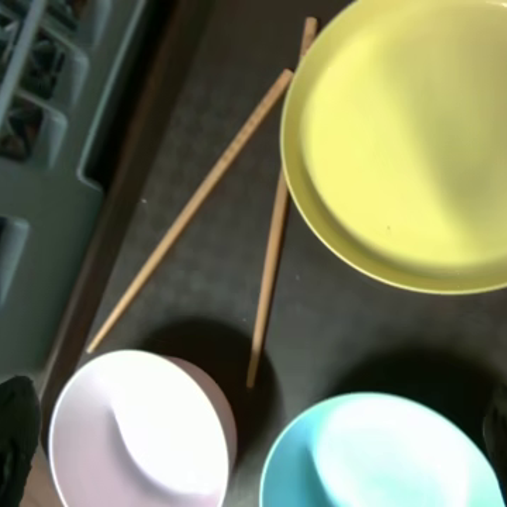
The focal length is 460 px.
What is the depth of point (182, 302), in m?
0.31
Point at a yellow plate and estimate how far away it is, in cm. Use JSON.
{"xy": [465, 117], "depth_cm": 26.3}
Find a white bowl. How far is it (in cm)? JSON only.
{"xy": [142, 421], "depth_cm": 30.7}
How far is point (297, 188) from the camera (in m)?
0.28
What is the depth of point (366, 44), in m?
0.28
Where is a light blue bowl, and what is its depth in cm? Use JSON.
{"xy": [371, 451], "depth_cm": 26.4}
